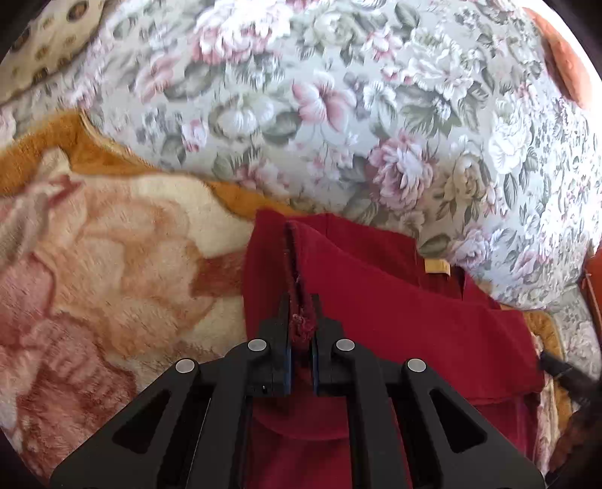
(1) What distance is the spot at pixel column 185, row 203 from the camera at? (in centimeters)
Solution: ~17.8 cm
(2) 40 cm: is the spot at pixel column 306, row 196 farther than that from the camera? Return a boolean.
Solution: false
(3) I'd like the distance from the camera to the spot at pixel column 153, row 228. (in centimeters)
Solution: ~15.5 cm
(4) Depth reading at the spot at pixel column 181, row 373? (in centimeters)
Solution: ~6.0 cm
(5) Could you estimate how far the spot at pixel column 255, row 384 is from the camera? (in centimeters)
Solution: ~6.5 cm
(6) Looking at this photo, what's the depth of the spot at pixel column 416, row 383? (in centimeters)
Solution: ~5.6 cm
